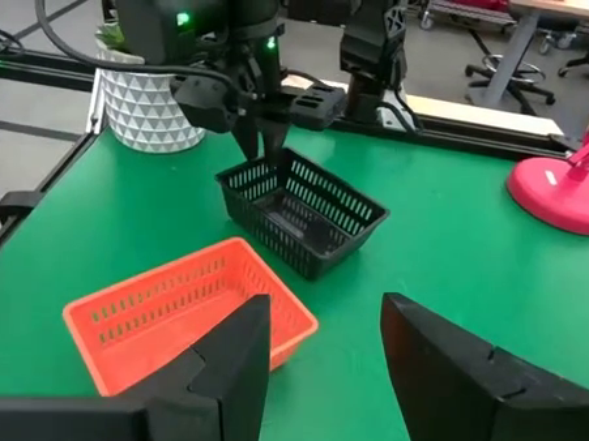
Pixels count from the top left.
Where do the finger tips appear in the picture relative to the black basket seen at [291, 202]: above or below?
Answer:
below
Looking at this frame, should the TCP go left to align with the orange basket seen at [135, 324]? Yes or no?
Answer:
yes
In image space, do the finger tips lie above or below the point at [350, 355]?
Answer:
above
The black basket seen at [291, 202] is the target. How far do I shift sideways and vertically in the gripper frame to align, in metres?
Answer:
left by 0.003 m / down by 0.079 m
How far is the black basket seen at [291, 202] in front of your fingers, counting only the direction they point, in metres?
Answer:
0.383 m
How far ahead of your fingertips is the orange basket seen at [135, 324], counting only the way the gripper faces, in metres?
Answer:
0.203 m
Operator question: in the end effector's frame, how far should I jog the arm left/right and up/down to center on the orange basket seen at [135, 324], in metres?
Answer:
left by 0.133 m / down by 0.130 m
